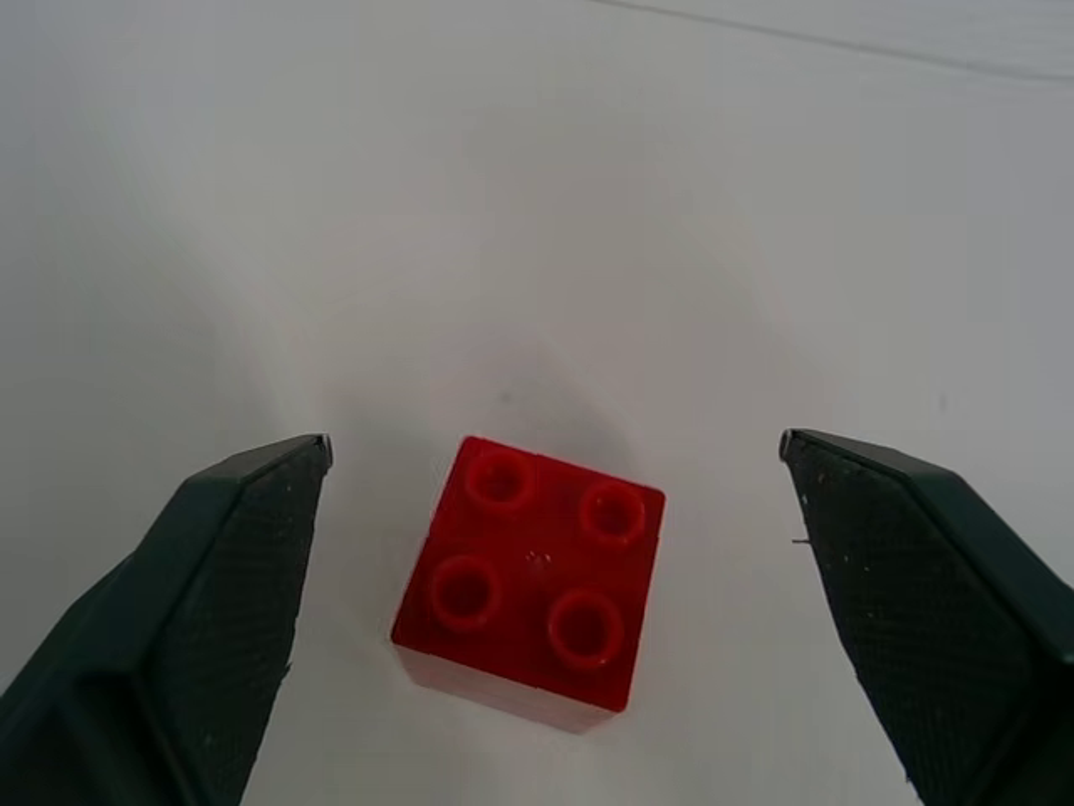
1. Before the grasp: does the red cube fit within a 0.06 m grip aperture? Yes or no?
yes
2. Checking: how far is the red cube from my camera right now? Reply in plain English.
The camera is separated from the red cube by 0.097 m.
